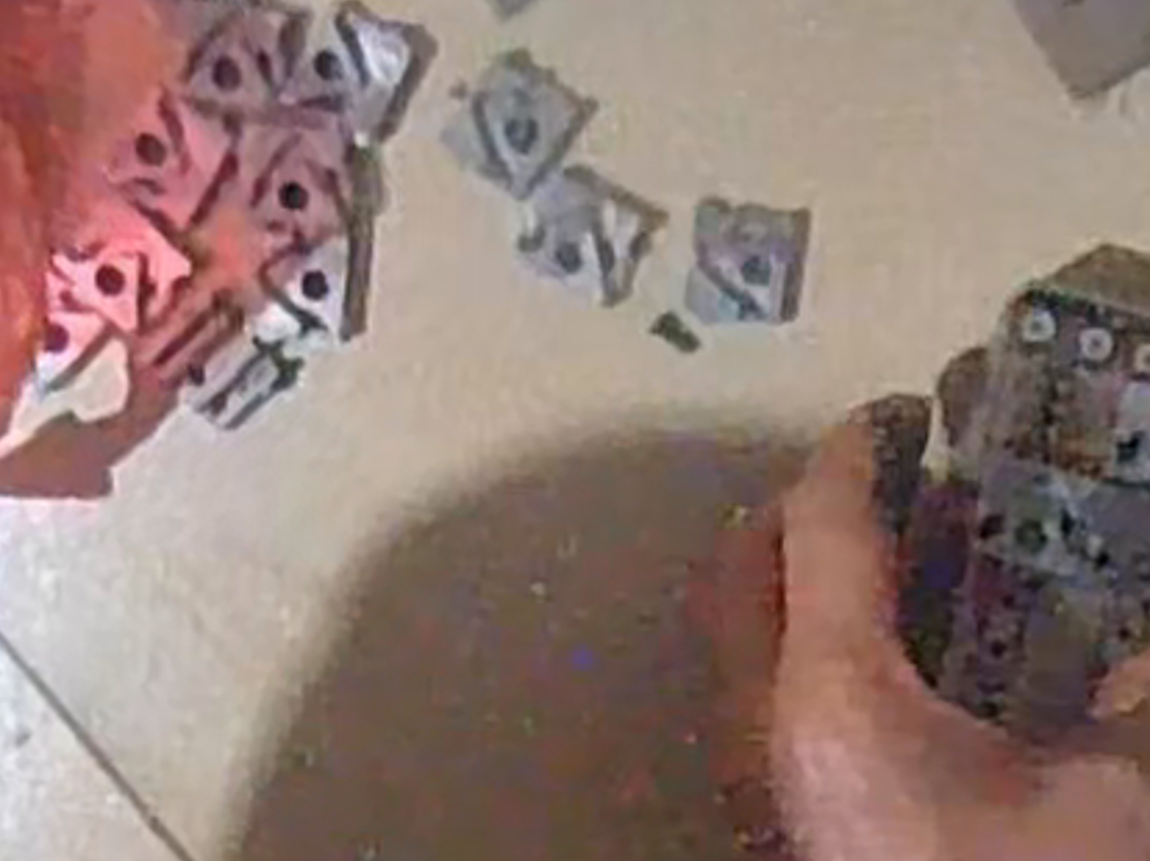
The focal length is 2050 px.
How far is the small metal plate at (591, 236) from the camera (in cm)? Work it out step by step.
Edges: (525, 202), (644, 261)
True span ~ 3.0 cm
Span in the image = sqrt((644 - 525)**2 + (261 - 202)**2) = 133 px
Distance = focal length * true span / span in the image = 2050 * 3.0 / 133 = 46.2 cm
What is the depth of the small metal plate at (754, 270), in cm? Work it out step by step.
Edges: (746, 202), (746, 327)
True span ~ 2.8 cm
Span in the image = 327 - 202 = 125 px
Distance = focal length * true span / span in the image = 2050 * 2.8 / 125 = 45.9 cm
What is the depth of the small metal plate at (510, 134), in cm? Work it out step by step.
Edges: (461, 85), (564, 165)
True span ~ 2.9 cm
Span in the image = sqrt((564 - 461)**2 + (165 - 85)**2) = 130 px
Distance = focal length * true span / span in the image = 2050 * 2.9 / 130 = 45.7 cm
